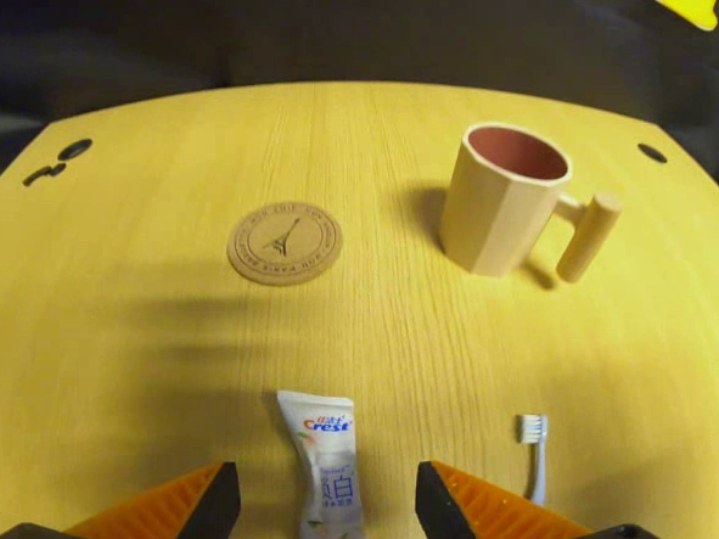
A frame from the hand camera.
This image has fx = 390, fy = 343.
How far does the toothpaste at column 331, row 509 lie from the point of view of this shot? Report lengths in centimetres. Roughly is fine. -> 17 cm.
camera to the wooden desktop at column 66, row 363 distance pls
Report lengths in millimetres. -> 242 mm.
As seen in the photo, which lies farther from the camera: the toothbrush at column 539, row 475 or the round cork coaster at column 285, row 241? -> The round cork coaster.
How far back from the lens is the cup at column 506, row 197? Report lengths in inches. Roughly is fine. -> 9 in.
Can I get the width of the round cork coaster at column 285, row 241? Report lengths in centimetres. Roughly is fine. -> 9 cm.
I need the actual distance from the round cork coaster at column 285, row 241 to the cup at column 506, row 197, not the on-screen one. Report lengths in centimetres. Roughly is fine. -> 17 cm.
